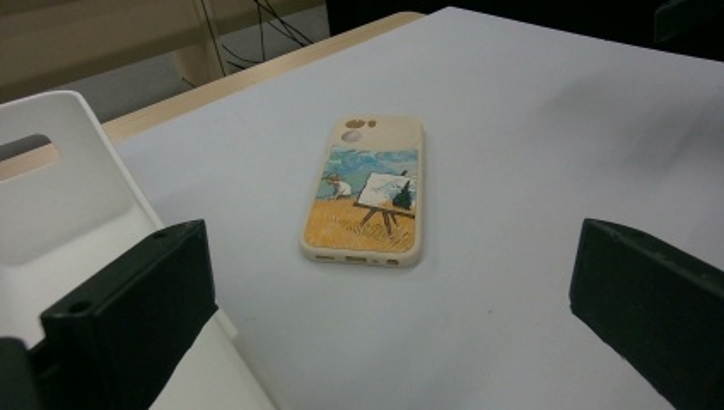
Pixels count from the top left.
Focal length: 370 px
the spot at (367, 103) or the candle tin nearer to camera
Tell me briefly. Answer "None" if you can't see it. None
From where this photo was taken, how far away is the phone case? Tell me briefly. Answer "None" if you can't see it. The camera is 0.278 m from the phone case.
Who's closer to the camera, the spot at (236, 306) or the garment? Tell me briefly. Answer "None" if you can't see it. None
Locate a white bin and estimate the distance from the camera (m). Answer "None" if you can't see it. (60, 197), 0.250 m
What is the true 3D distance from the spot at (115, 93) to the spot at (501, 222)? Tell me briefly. Around 2.278 m.
